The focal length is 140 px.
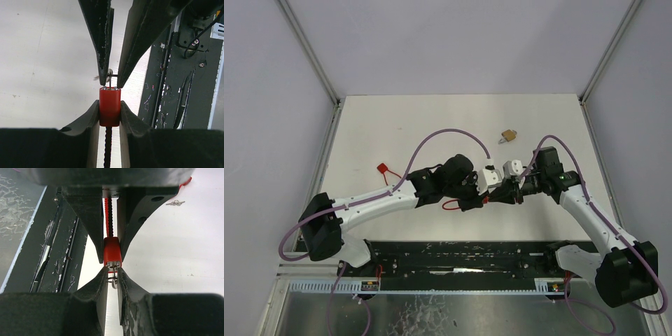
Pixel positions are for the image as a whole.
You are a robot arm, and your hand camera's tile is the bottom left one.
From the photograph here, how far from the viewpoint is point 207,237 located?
372mm

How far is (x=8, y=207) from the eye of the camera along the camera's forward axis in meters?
0.406

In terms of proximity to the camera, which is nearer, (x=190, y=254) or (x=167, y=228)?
(x=190, y=254)

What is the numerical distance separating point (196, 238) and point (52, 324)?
1.382 ft

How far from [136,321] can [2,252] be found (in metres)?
0.416

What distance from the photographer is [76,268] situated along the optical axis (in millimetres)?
349

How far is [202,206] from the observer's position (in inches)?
16.51

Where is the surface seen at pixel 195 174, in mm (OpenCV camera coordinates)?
(294, -283, 482)

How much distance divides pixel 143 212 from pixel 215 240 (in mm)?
367

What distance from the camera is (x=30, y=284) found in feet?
1.019

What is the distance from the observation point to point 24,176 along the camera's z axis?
46.6 cm

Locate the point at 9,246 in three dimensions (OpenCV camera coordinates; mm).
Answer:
(-268, -18, 351)

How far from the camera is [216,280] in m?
0.322

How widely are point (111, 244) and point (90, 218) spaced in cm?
4.8

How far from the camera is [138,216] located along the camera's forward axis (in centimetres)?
10.9

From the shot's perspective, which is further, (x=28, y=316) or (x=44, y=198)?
(x=44, y=198)

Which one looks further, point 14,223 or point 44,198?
point 44,198
